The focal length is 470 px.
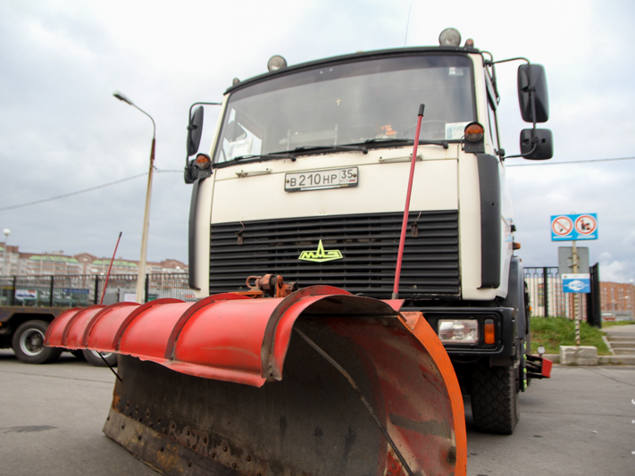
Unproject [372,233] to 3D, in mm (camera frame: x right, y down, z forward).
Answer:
(388, -32, 3299)

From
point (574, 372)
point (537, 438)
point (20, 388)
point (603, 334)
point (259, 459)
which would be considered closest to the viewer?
point (259, 459)

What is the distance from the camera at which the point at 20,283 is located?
12222mm

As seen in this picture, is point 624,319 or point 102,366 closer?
point 102,366

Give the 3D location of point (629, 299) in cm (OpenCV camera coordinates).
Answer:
(1435, 284, 2197)

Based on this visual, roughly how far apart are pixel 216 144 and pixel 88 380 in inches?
191

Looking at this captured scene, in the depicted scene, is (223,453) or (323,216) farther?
(323,216)

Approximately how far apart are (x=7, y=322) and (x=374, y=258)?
9.90 meters

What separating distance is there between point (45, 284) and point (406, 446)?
12.9m

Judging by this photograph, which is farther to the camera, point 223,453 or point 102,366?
point 102,366

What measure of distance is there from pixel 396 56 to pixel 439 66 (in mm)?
369

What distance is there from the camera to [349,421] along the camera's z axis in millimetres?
2067

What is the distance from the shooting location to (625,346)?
1055 cm

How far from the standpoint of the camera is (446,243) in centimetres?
318

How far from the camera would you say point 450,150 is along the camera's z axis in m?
3.33

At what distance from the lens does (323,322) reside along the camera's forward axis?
6.17 feet

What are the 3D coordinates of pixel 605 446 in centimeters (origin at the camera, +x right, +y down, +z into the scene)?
(221, 159, 365)

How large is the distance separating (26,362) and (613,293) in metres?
19.5

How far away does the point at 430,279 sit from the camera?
125 inches

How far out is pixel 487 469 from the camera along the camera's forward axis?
2998 millimetres

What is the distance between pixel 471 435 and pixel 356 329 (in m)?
2.47

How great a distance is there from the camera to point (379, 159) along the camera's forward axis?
343cm

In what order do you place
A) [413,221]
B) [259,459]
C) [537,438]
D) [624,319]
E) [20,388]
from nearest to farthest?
[259,459] < [413,221] < [537,438] < [20,388] < [624,319]
